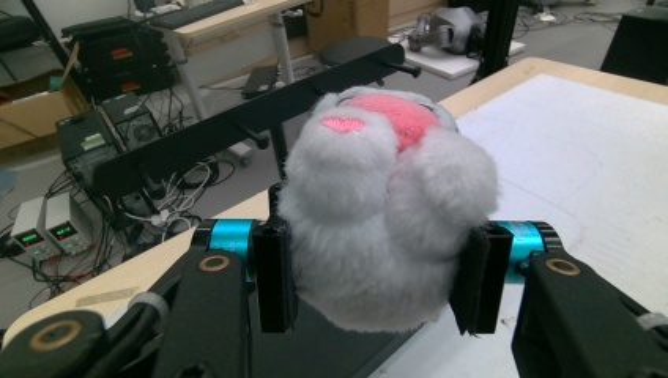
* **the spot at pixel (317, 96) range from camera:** 26 centimeters
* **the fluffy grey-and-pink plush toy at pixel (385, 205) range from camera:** 8 centimeters
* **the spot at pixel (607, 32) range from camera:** 245 centimeters
